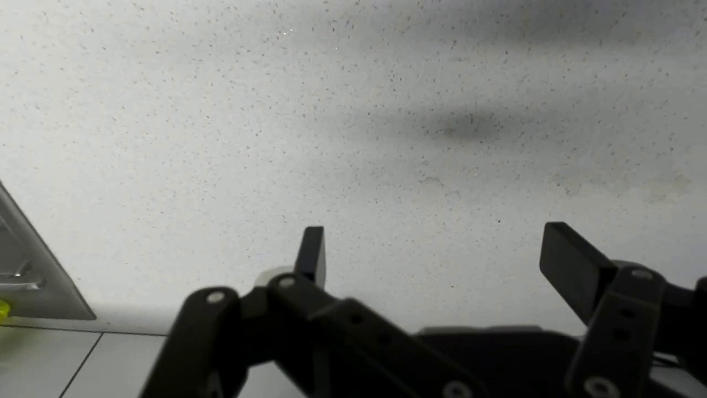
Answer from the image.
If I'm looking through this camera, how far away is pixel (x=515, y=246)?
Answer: Looks like 19 inches.
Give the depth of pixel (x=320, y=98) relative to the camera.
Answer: 15 inches, roughly.
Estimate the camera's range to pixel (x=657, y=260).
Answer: 18 inches.
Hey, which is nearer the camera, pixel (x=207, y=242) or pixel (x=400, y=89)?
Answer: Pixel (x=400, y=89) is the nearer one.
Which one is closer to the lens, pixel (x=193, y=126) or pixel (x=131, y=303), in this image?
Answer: Pixel (x=193, y=126), by the look of it.
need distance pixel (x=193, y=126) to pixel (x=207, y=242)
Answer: ~7 inches
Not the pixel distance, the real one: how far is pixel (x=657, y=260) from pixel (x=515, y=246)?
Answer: Roughly 6 inches.
